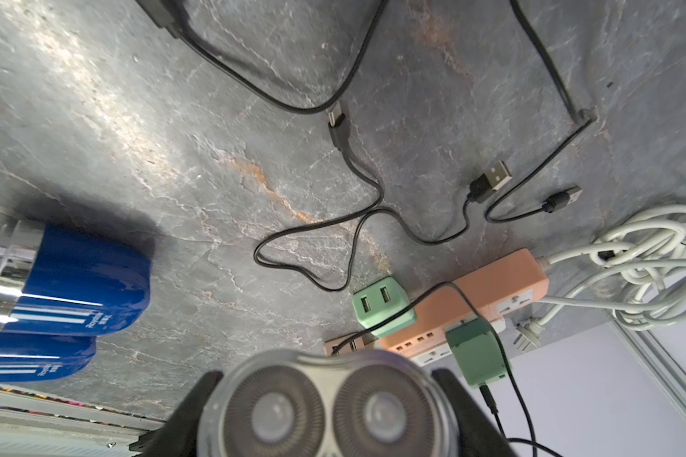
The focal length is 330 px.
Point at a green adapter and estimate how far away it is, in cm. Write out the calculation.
Position in the image: (472, 339)
Edges: (456, 362), (497, 344)
Span in pixels = √((497 − 456)² + (362 − 344)²) = 45 px
Physical span ≈ 3.9 cm
Distance from the camera = focal length × physical span ÷ span in pixels = 330 × 3.9 ÷ 45 = 28.6 cm
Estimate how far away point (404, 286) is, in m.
0.299
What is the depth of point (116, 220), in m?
0.165
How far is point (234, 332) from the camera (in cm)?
27.9
